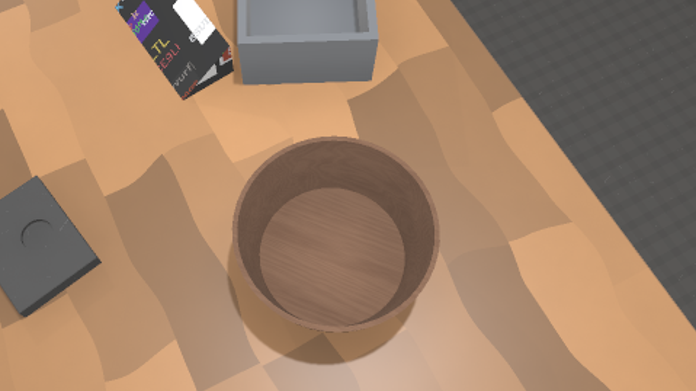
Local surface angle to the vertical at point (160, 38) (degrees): 54
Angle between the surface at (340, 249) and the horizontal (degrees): 0
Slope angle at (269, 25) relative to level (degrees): 0
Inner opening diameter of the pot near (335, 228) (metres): 0.109
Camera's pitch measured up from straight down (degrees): 23
